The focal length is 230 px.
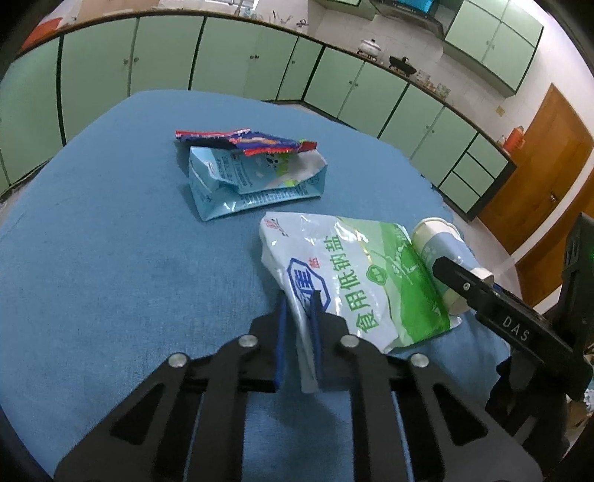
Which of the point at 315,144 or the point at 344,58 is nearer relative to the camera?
the point at 315,144

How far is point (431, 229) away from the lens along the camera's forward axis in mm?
172

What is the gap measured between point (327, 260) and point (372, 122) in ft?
7.087

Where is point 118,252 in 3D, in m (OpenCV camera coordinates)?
(-0.116, 0.006, 0.113)

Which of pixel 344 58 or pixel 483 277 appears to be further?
pixel 344 58

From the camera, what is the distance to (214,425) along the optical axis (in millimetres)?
41

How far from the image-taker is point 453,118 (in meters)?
1.368

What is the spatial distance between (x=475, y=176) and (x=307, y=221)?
2.105m

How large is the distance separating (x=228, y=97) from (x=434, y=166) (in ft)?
6.434

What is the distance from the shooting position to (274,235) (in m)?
0.137

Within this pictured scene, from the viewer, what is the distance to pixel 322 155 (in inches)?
10.83

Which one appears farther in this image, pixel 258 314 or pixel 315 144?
pixel 315 144

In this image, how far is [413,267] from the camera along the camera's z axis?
0.550ft

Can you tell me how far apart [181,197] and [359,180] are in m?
0.199

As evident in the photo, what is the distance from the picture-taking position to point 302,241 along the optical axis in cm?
14.3

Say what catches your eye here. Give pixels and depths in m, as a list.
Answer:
- blue table cloth (111, 240): 0.115 m
- salt bag (356, 274): 0.142 m
- flattened milk carton (255, 181): 0.172 m

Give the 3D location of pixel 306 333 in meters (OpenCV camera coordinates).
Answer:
(0.004, 0.043, 0.103)

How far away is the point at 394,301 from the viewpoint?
5.55 inches
